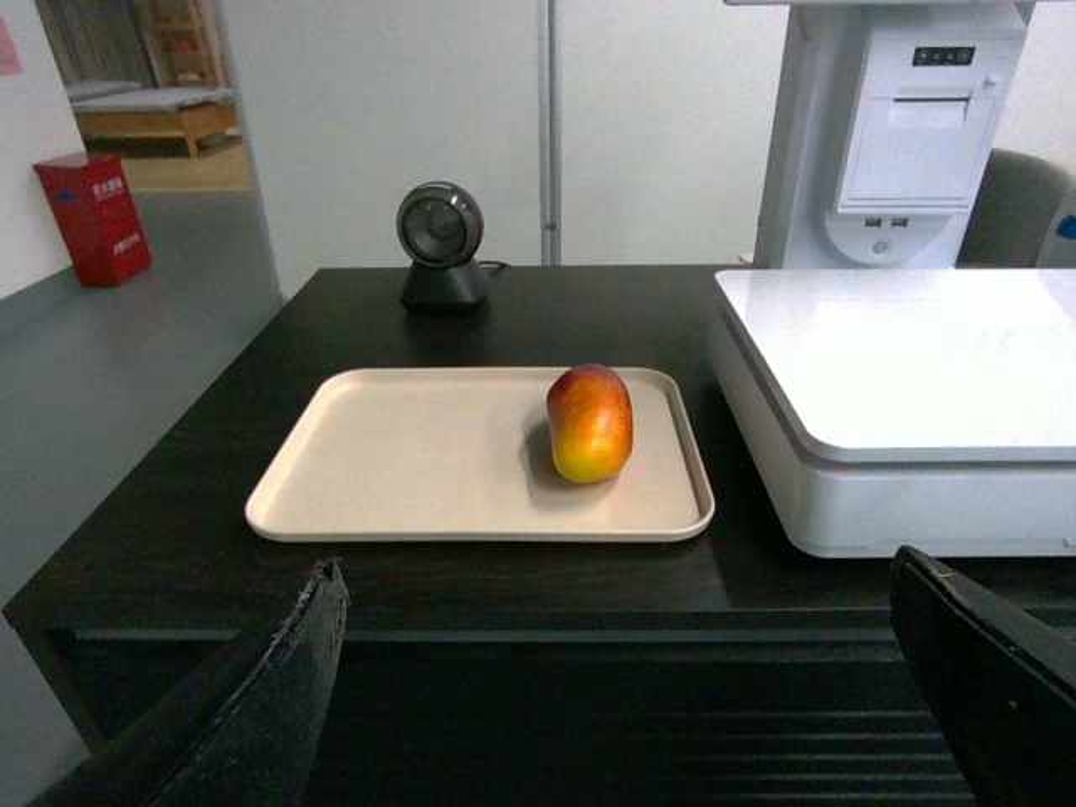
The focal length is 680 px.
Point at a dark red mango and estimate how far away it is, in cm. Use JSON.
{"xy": [589, 422], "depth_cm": 44.5}
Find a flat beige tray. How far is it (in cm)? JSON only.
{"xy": [422, 456], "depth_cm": 49.9}
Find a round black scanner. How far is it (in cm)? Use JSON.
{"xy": [441, 247], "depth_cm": 72.2}
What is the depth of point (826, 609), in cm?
37.1
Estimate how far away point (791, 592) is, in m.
0.382
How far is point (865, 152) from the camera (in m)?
0.570
